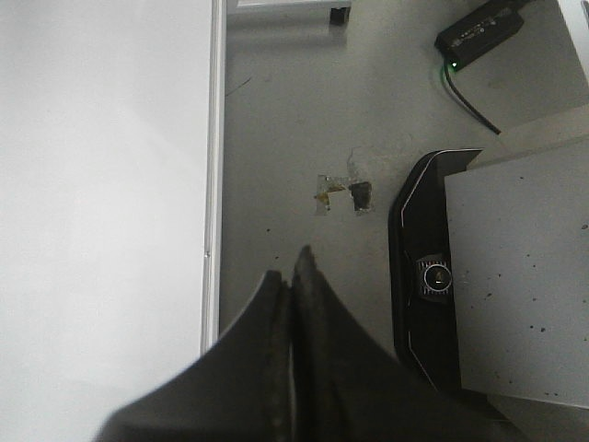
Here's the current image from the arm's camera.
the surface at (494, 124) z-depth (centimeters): 106.1
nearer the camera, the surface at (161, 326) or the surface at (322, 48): surface at (161, 326)
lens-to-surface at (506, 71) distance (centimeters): 108.6
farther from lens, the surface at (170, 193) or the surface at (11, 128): surface at (170, 193)
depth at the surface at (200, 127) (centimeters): 39.4
